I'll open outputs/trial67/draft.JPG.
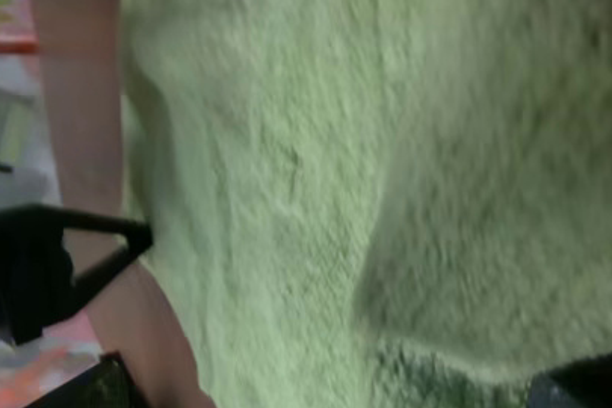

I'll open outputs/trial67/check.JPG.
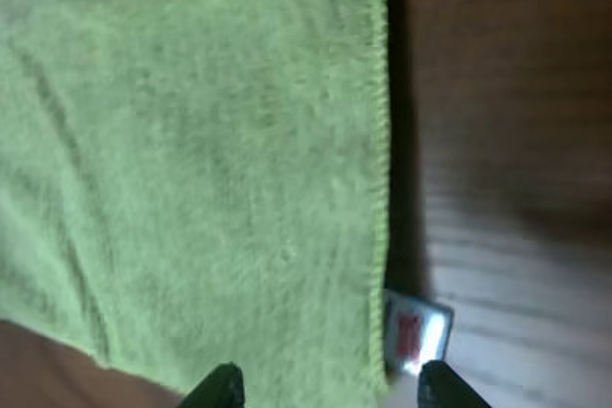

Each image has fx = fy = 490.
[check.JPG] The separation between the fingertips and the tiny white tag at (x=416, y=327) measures 53 millimeters.
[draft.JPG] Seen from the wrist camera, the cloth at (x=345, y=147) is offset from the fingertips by 5 millimeters to the right.
